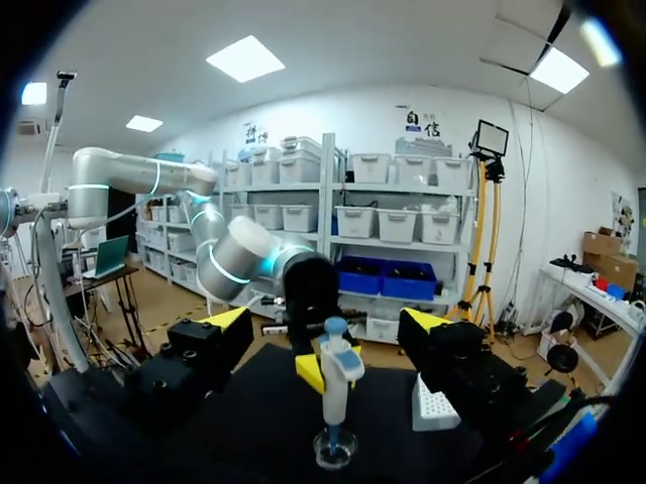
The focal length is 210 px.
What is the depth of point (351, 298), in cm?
197.2
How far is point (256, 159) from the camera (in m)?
1.851
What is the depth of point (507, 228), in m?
1.611
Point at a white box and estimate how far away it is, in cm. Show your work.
Location: (355, 219)
Edges: (338, 222), (372, 222)
Span in the image = 372 - 338 = 34 px
Actual span ≈ 25.5 cm
Distance from the camera = focal length × actual span / span in the image = 210 × 25.5 / 34 = 157.5 cm
